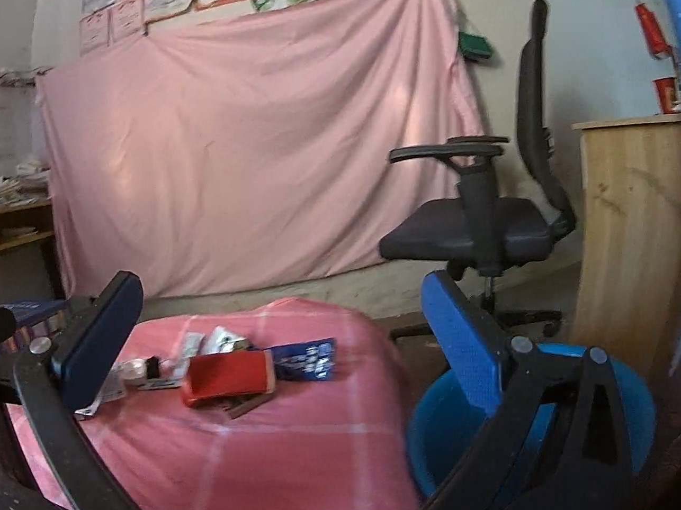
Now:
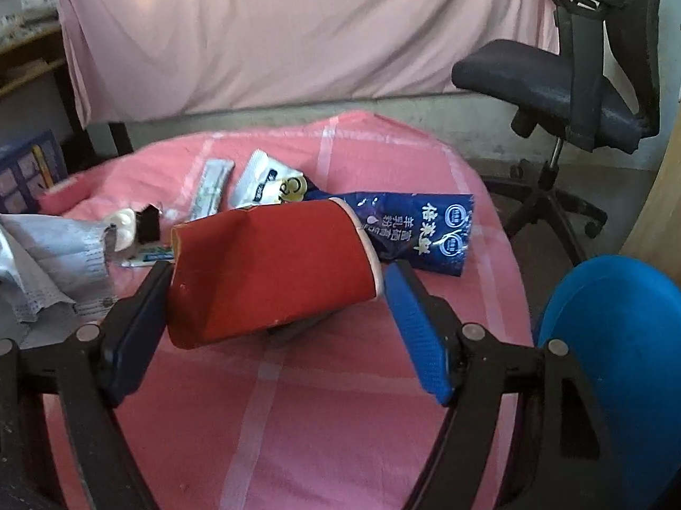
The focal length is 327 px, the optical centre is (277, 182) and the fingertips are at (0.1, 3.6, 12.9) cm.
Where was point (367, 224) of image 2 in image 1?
[281, 361]
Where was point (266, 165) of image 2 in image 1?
[223, 335]
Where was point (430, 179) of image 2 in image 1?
[328, 333]
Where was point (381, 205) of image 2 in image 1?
[290, 351]
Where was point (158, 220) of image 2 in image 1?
[158, 366]
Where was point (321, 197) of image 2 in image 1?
[256, 350]
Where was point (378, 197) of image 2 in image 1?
[289, 346]
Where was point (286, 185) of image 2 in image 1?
[235, 344]
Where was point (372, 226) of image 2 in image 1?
[284, 362]
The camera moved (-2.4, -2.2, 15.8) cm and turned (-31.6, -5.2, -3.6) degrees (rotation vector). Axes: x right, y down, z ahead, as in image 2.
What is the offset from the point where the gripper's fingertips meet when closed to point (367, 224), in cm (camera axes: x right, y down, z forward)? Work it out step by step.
In image 1: (281, 361)
Lens distortion: too large to triangulate
Depth by eye: about 17.7 cm
Right of the camera = (x - centre x) * depth / focal length = (367 - 277) * 17.7 / 327 = 4.9 cm
Down from the camera = (y - centre y) * depth / focal length = (224 - 182) * 17.7 / 327 = 2.3 cm
From the fingertips = (right, down, depth) - fingertips = (4.9, 2.3, 17.7) - (0.1, 3.6, 12.9) = (4.8, -1.3, 4.8) cm
Would closing now pinch that exact spot? no
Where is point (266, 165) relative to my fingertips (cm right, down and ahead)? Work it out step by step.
In image 1: (223, 335)
Lens distortion: too large to triangulate
Depth by eye: about 21.9 cm
Right of the camera = (x - centre x) * depth / focal length = (266 - 277) * 21.9 / 327 = -0.7 cm
Down from the camera = (y - centre y) * depth / focal length = (165 - 182) * 21.9 / 327 = -1.1 cm
From the fingertips = (right, down, depth) - fingertips = (-0.7, -1.1, 21.9) - (0.1, 3.6, 12.9) = (-0.8, -4.7, 9.0) cm
Would closing now pinch that exact spot? no
